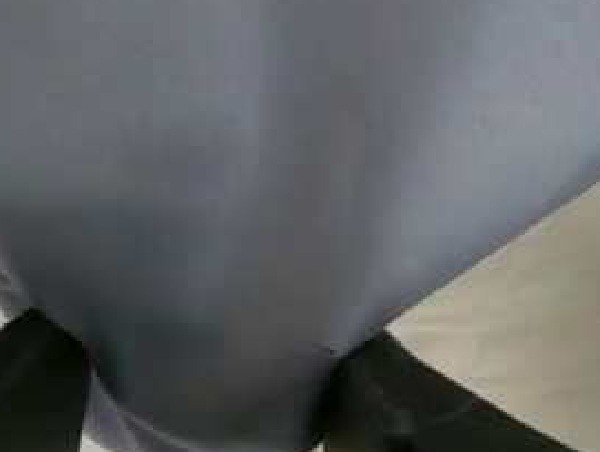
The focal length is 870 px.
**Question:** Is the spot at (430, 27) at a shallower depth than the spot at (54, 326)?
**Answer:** Nope.

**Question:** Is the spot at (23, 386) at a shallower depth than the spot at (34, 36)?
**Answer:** Yep.

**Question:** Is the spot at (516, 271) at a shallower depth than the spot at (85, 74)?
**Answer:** Nope.

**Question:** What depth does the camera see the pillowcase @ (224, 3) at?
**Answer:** 13.9 centimeters from the camera.

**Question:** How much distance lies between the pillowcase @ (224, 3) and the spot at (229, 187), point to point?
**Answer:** Just about 3.0 centimeters.

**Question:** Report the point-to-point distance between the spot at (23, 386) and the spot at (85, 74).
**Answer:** Somewhere around 5.4 centimeters.

